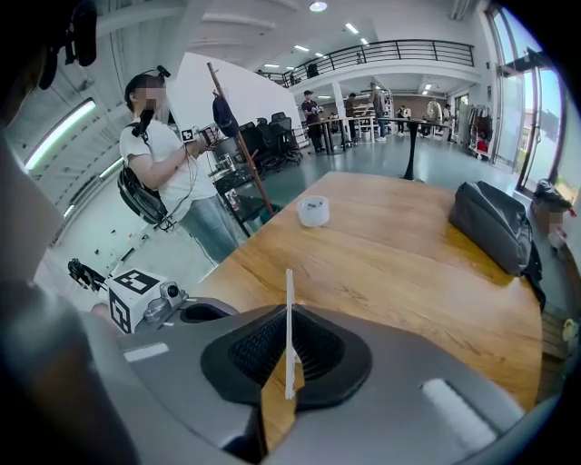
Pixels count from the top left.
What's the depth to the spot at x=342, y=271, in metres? About 0.312 m.
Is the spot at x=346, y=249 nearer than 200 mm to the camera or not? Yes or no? No.
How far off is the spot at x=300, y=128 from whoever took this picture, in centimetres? About 342.3 cm.
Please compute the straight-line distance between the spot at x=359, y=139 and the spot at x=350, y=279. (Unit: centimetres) About 465.5 cm.
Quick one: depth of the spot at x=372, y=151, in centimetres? About 253.8 cm.
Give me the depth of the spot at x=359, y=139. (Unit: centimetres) About 333.0 cm.
